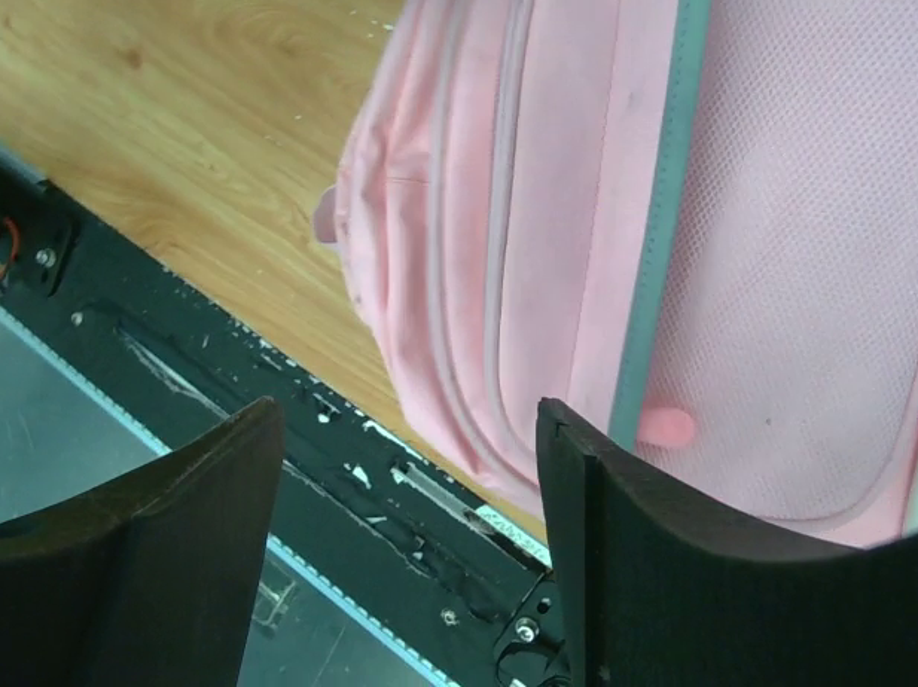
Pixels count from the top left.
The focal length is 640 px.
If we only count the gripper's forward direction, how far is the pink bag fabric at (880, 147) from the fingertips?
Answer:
Approx. 9.5 centimetres
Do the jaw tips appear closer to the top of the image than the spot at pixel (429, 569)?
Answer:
Yes
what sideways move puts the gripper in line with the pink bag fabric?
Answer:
Right by 14.9 centimetres
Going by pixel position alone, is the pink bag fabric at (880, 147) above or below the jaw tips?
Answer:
Above
